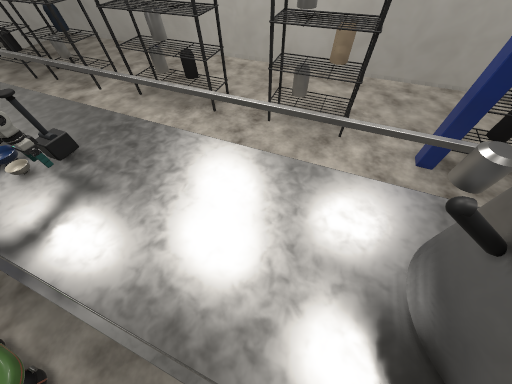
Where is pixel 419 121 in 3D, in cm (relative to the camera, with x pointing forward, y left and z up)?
(265.2, -209.6, 90.4)

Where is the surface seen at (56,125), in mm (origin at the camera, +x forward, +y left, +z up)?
(1233, 1189, 396)

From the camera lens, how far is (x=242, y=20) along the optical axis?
3.480 metres

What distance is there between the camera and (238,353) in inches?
22.41

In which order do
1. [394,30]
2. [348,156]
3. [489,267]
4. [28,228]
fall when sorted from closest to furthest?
[489,267], [28,228], [348,156], [394,30]

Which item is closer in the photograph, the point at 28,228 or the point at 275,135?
the point at 28,228

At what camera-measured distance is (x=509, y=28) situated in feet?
8.124

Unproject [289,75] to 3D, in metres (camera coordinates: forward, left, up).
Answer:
(3.493, -0.566, 1.967)

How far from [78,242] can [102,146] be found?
1.859 ft

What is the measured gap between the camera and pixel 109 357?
1.282 m

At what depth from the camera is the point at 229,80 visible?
11.262ft

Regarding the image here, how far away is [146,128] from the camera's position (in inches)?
47.07

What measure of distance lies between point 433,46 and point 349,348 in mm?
3972

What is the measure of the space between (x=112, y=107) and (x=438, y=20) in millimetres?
4539

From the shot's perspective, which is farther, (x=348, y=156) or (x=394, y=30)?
(x=394, y=30)

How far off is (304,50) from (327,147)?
2.138 m

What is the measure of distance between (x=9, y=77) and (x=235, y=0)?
4.202 m

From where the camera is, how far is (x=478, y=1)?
7.926 feet

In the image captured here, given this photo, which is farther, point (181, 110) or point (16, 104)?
point (181, 110)

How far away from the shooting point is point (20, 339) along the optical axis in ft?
4.421

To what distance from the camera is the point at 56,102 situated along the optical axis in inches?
54.79

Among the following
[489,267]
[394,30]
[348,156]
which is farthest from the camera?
[394,30]

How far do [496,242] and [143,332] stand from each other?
86.1cm
